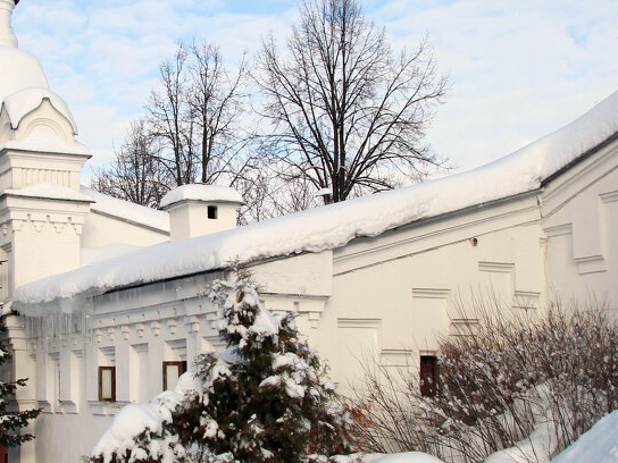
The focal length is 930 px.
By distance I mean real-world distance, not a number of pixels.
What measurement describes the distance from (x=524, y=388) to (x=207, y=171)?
74.4 ft

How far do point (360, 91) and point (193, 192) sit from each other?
14433 millimetres

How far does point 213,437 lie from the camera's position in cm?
662

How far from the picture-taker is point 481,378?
786 cm

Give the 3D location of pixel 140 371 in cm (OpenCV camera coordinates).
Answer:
(-205, 170, 1117)

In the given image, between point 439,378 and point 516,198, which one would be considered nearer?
point 439,378

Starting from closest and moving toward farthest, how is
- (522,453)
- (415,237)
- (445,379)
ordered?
(522,453) < (445,379) < (415,237)

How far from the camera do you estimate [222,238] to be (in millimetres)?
9210

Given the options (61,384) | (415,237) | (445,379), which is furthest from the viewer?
(61,384)

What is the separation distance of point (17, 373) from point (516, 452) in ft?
30.7

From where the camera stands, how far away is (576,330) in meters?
7.97

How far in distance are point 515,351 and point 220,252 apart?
2.83 metres

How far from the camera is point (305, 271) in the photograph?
9.34 meters

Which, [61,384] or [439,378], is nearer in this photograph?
[439,378]

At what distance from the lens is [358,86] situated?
2637cm

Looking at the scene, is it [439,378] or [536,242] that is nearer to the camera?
[439,378]

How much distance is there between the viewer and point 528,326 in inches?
349

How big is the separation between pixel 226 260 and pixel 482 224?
3252 mm

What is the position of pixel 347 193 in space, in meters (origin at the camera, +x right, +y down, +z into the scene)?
(1.01, -1.04, 25.67)

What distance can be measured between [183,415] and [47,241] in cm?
844

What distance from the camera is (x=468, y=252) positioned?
34.5 feet

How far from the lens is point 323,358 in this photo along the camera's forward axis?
9.49 metres

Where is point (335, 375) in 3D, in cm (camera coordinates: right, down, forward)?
(26, 146, 956)
